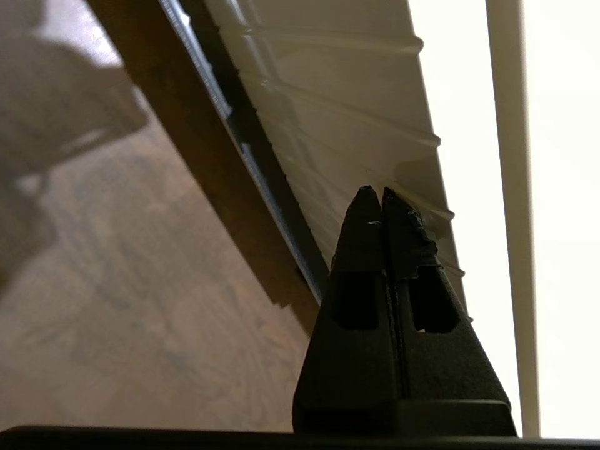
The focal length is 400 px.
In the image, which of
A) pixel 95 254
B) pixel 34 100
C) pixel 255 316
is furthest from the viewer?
pixel 255 316

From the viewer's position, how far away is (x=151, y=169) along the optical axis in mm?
482

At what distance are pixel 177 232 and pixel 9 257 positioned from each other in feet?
0.556

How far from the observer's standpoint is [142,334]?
560 mm

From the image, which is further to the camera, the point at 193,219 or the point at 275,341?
the point at 275,341

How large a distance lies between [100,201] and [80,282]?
0.103 m

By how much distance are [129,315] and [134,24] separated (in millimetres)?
343

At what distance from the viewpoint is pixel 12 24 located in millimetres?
383

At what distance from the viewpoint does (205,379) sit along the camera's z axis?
0.635 metres

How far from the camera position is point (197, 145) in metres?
0.492

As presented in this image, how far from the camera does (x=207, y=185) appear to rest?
0.517 m

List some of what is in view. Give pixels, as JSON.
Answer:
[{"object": "bar handle", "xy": [240, 125]}]

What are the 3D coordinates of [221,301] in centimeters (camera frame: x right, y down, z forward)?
(-11.1, 11.0, 59.4)

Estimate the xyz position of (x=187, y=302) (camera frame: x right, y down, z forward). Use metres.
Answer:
(-0.153, 0.107, 0.571)

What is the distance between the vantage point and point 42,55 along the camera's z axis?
401 mm

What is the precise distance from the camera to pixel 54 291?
0.490 metres

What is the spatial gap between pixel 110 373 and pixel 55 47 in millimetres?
396

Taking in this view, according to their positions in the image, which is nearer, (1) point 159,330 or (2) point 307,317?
(1) point 159,330
